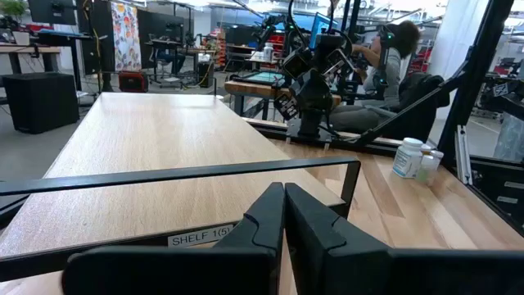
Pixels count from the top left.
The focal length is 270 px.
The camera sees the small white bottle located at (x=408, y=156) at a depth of 59 cm.
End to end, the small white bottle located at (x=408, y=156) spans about 9 cm.
